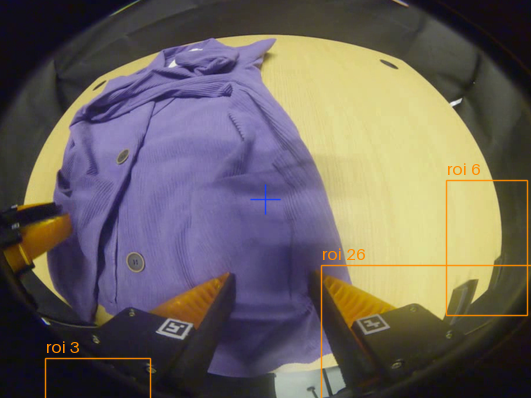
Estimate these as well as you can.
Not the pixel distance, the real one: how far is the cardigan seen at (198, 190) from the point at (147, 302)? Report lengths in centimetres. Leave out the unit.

12.5

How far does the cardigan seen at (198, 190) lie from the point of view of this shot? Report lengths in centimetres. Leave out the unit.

15.0

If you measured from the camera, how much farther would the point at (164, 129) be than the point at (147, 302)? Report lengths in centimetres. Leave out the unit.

6.2

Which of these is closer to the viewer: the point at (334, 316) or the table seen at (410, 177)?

point at (334, 316)

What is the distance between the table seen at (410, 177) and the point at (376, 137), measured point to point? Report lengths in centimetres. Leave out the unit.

6.5

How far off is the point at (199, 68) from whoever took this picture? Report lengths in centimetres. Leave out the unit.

18.6

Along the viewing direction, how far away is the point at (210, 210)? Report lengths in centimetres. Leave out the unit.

14.2

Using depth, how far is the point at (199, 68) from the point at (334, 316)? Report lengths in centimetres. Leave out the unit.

32.4

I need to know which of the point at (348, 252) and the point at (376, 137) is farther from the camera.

point at (376, 137)

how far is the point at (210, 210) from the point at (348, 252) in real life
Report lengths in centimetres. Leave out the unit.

11.7

